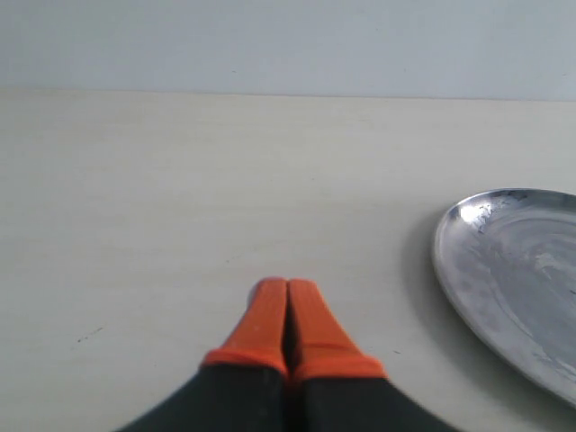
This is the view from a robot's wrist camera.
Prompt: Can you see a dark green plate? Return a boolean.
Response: False

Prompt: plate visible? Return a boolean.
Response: True

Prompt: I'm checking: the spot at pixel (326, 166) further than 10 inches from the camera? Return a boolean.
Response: True

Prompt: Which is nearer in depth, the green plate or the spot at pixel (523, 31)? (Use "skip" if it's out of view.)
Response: skip

